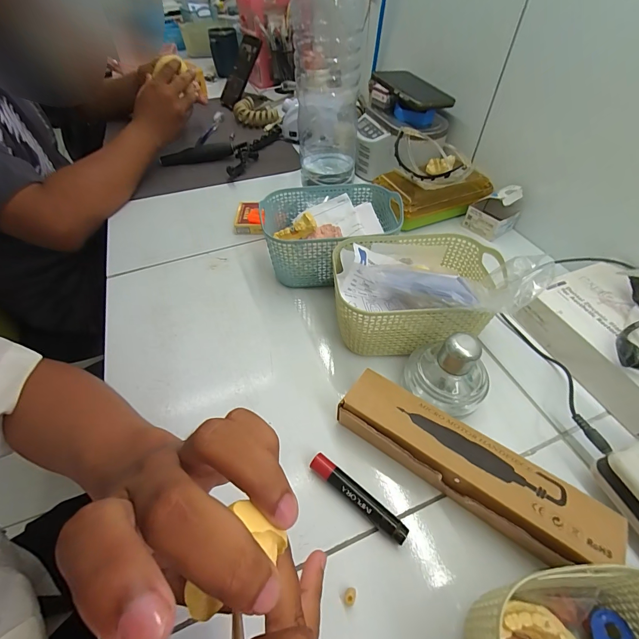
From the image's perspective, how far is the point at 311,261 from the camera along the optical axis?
1.293ft

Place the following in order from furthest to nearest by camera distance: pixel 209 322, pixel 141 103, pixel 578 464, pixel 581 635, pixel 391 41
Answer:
pixel 391 41 → pixel 141 103 → pixel 209 322 → pixel 578 464 → pixel 581 635

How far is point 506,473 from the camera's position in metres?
0.250

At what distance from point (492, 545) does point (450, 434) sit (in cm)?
8.2

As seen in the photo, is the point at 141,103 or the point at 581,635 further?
the point at 141,103

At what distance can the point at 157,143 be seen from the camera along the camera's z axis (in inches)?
24.66

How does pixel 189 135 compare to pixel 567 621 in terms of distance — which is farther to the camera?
pixel 189 135

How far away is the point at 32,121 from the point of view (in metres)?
0.714

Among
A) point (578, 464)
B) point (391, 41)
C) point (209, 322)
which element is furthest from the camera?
point (391, 41)

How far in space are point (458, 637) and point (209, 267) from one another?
0.455 m

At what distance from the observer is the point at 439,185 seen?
1.625 feet

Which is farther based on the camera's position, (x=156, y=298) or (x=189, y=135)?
(x=189, y=135)

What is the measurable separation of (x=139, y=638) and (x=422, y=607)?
0.223 meters

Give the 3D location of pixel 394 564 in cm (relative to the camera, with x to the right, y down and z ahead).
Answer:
(5.7, 18.5, 24.5)

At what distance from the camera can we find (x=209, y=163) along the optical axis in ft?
2.189

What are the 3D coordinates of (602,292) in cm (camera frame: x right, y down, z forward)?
(31.5, -3.0, 36.3)

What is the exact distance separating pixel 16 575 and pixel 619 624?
1.550ft

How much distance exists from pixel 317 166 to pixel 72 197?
0.389 m

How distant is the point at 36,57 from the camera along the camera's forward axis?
99.2 cm

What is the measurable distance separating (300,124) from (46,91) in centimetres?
98.2

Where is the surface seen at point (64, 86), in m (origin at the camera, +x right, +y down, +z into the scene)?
(-0.822, -0.752, 1.052)

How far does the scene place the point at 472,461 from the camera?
256 millimetres

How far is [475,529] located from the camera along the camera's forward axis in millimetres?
255
